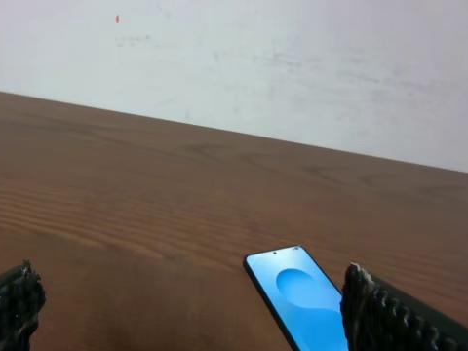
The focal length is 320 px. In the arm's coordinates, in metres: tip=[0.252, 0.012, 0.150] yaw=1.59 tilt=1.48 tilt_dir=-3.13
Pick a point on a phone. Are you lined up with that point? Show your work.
Phone: pixel (300, 293)
Going straight down, the gripper lands: below the picture
Gap right in the picture ≈ 0.123 m
Gap up in the picture ≈ 0.134 m
Picture right, in the arm's axes = (cos(yaw), sin(yaw)) = (cos(1.59), sin(1.59)) = (-0.019, 1.000)
Picture up, in the arm's axes = (-sin(yaw), cos(yaw)) = (-1.000, -0.019)
Move = gap right * picture right + gap up * picture up = 0.123 * (-0.019, 1.000) + 0.134 * (-1.000, -0.019) = (-0.136, 0.120) m
Target = tip + move = (0.252, 0.012) + (-0.136, 0.120) = (0.116, 0.132) m
Distance to move = sqrt((-0.136)^2 + 0.120^2) = 0.181 m
Lined up (within 0.02 m)? 0.181 >= 0.02, so no
